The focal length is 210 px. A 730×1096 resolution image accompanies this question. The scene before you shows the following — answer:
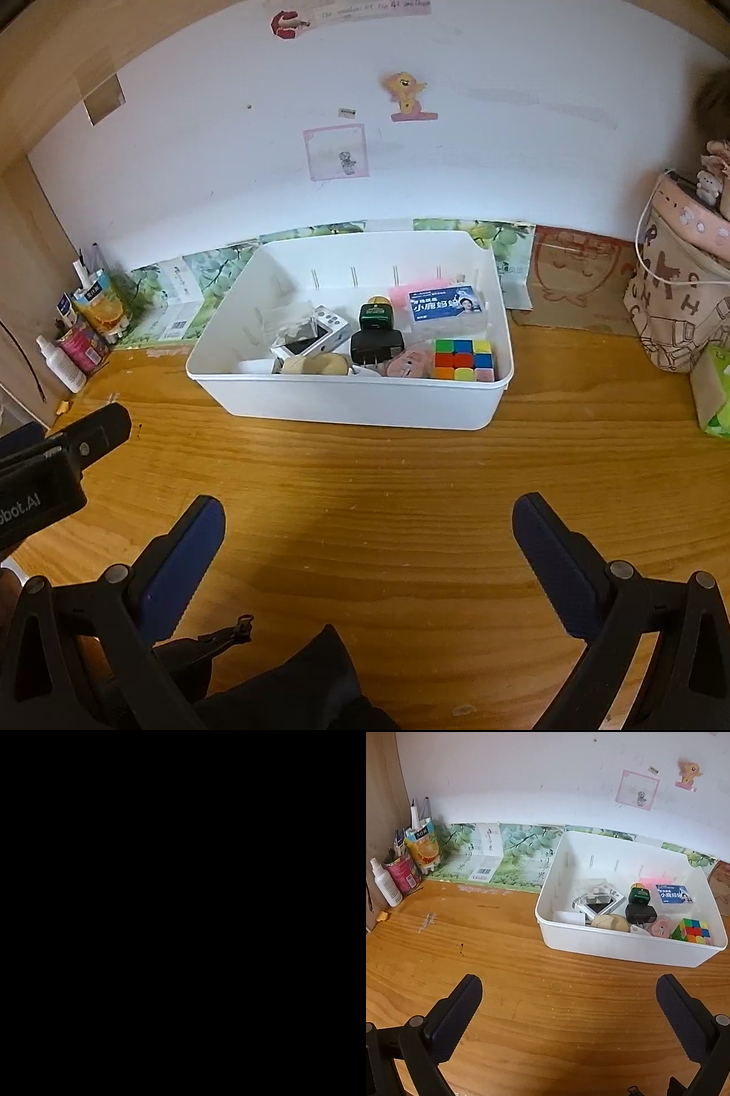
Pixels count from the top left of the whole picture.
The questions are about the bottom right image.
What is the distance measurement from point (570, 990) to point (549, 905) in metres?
0.142

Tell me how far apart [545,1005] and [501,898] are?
226 mm

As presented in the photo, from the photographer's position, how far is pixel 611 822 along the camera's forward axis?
371mm

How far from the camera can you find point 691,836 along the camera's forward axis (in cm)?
33.7

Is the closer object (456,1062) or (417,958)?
(456,1062)

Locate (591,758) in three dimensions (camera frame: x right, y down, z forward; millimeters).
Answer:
(67, -271, 282)

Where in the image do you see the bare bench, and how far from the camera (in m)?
[532, 1012], 0.274 m

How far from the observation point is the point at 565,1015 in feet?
0.885

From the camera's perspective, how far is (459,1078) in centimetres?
20.7

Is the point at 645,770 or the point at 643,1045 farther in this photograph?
the point at 645,770

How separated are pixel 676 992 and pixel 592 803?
368 mm

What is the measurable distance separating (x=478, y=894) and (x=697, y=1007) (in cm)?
41.7

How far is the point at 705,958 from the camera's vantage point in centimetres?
26.1

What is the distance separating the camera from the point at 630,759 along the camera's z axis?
0.264 metres

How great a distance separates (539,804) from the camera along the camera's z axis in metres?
0.375

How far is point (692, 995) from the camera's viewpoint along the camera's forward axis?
0.268 metres

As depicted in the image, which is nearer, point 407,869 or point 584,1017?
point 584,1017

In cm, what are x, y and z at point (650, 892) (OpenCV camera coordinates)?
(20.7, -4.4, 38.8)
